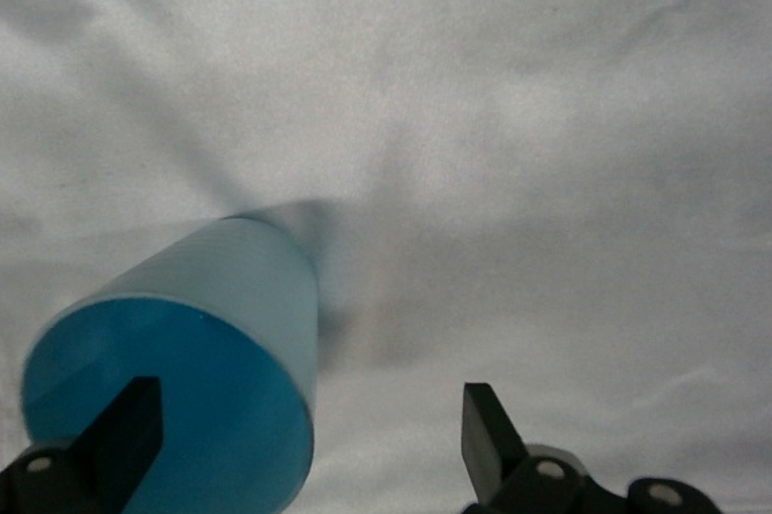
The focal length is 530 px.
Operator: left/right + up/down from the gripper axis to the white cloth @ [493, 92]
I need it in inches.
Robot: right: 2.4 and up: 4.0
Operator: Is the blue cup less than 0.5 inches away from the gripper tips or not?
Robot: no
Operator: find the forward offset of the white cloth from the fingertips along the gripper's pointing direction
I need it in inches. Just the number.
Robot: 0.9
